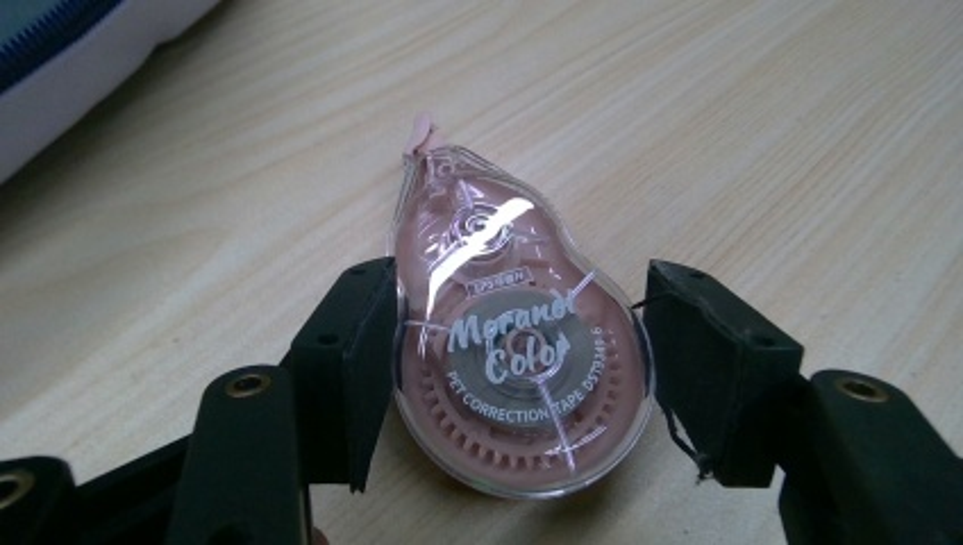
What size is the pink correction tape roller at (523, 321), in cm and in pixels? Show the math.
Actual size ≈ 6.2 cm
Edge pixels: (521, 183), (526, 496)
Size in the image = √((526 - 521)² + (496 - 183)²) = 313 px
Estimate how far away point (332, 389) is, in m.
0.068
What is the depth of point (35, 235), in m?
0.127
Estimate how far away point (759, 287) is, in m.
0.126
